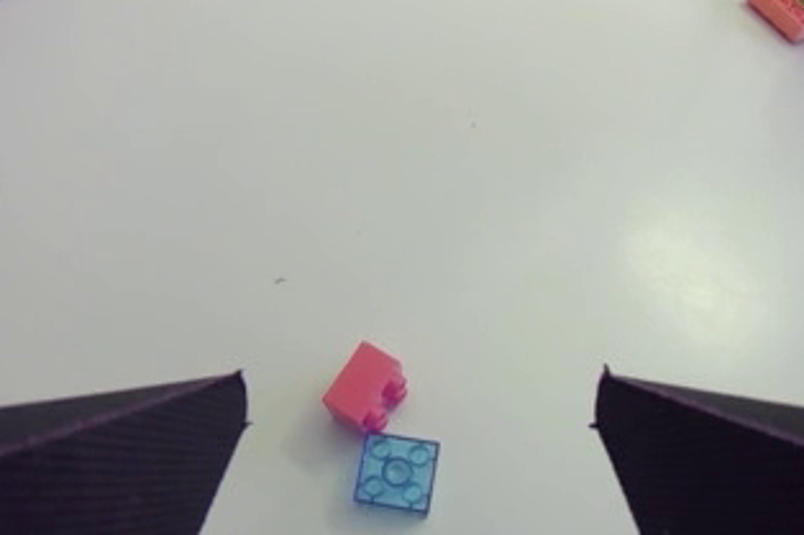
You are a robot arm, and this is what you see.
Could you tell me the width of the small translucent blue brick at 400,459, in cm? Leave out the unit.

3.1

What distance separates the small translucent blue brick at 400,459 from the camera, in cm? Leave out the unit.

22.6

